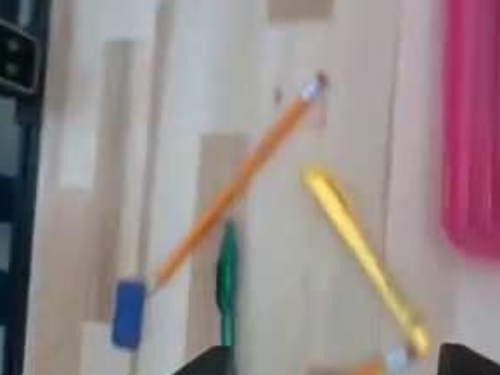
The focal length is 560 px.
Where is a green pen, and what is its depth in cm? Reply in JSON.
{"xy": [227, 251], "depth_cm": 37.5}
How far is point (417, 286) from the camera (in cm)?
33.7
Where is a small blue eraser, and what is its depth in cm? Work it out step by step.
Pixel: (130, 292)
Edges: (123, 349), (132, 280)
Size in pixels = sqrt((132 - 123)**2 + (349 - 280)**2) = 70 px
Actual size ~ 4.9 cm
Distance = focal length * actual size / size in pixels = 560 * 4.9 / 70 = 39.2 cm
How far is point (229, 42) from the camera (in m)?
0.384
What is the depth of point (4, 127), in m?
1.381
